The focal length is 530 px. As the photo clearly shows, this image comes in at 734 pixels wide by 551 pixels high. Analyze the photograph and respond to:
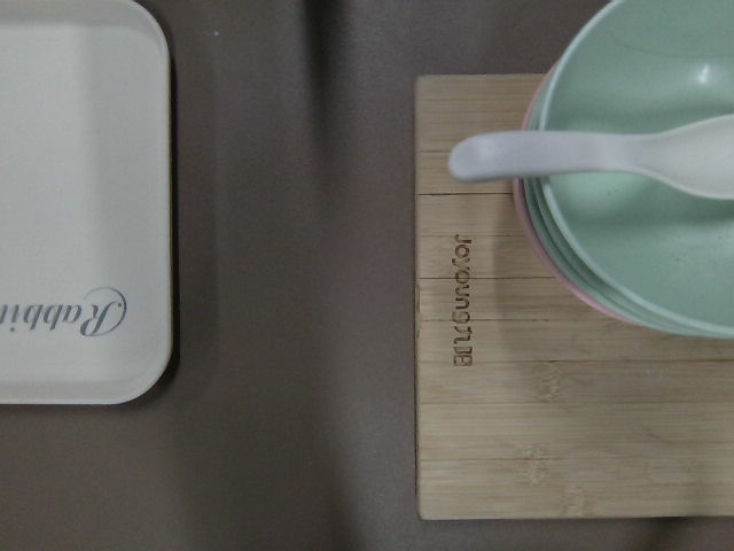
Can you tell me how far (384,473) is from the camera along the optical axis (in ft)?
0.970

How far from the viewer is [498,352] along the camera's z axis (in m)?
0.283

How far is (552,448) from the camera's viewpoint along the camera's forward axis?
28.4 centimetres

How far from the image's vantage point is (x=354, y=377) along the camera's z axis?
11.61 inches

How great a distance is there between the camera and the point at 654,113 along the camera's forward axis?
0.738ft

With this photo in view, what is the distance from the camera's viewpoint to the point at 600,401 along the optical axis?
0.929ft

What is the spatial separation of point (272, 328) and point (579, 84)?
193mm

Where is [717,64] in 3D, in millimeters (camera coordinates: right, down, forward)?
(143, -86, 216)

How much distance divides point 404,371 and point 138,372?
14.9cm

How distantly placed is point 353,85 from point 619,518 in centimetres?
28.0

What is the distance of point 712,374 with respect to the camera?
11.12 inches

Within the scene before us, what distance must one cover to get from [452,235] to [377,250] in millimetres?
42

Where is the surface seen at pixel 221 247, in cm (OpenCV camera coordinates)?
(-8.2, -1.5, 29.5)

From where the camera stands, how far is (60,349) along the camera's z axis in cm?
29.8

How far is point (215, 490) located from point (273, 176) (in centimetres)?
17.9

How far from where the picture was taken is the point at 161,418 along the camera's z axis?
29.8 centimetres

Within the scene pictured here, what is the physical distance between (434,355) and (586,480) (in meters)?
0.106

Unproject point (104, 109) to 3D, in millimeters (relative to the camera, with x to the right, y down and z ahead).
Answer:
(-147, -91, 295)
